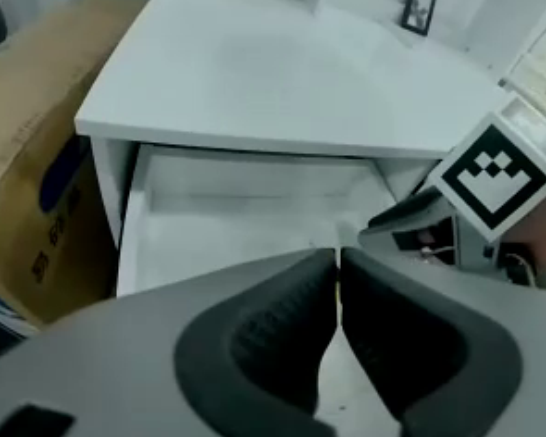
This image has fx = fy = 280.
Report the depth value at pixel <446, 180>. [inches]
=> 6.2 in
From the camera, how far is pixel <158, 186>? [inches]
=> 15.6 in
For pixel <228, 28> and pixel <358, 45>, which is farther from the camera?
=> Pixel <358, 45>
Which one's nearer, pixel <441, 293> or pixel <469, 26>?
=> Pixel <441, 293>
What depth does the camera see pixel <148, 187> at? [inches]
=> 13.8 in
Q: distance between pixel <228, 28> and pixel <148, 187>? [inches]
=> 9.4 in
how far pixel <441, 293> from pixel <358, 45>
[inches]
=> 20.9 in
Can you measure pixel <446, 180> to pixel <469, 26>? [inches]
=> 43.2 in
